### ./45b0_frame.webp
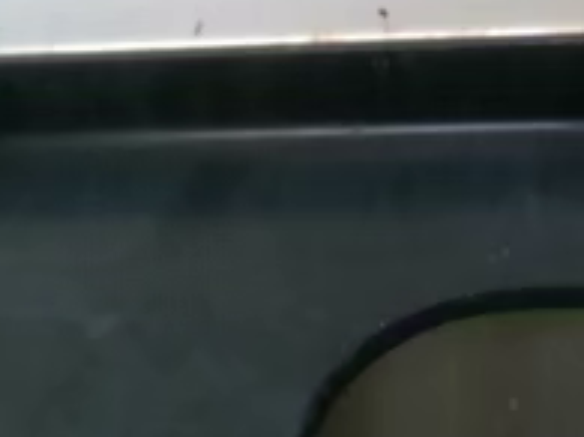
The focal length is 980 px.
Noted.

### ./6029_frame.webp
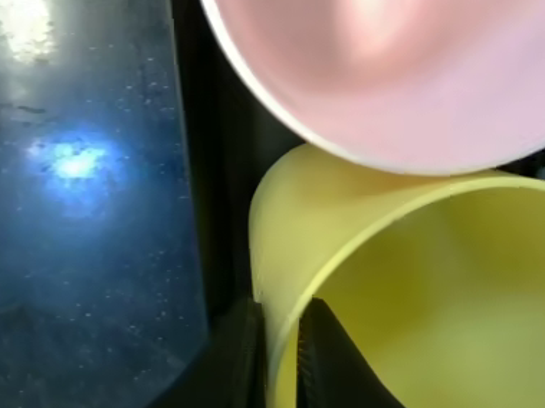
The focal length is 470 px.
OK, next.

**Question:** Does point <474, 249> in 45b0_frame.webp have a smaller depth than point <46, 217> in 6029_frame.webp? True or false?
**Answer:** False.

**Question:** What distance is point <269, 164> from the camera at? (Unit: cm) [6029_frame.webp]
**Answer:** 15.6 cm.

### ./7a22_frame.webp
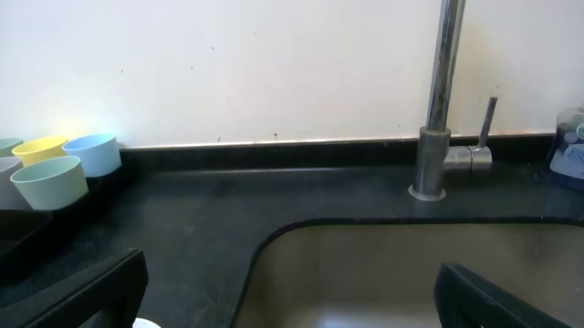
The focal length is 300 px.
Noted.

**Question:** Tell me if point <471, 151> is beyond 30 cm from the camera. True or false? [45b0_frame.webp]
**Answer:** True.

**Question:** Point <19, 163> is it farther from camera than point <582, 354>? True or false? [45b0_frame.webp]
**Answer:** True.

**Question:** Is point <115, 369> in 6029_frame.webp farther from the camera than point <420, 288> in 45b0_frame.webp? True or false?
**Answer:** False.

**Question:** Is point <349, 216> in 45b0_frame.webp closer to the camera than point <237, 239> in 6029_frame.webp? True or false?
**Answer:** False.

